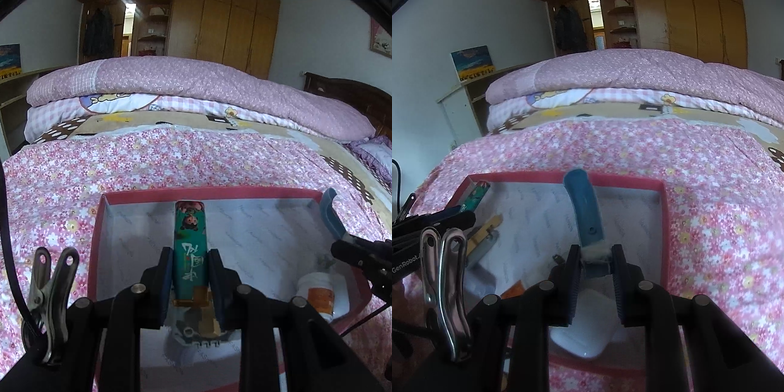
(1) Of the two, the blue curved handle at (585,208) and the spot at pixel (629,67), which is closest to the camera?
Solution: the blue curved handle at (585,208)
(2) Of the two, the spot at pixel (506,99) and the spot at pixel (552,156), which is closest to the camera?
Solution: the spot at pixel (552,156)
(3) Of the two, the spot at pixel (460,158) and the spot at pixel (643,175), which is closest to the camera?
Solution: the spot at pixel (643,175)
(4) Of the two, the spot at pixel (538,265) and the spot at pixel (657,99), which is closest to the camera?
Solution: the spot at pixel (538,265)
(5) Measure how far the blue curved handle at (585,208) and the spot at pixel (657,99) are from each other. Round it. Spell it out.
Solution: fifty-seven centimetres
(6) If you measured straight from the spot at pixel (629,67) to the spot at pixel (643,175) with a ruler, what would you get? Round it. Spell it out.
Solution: forty-seven centimetres
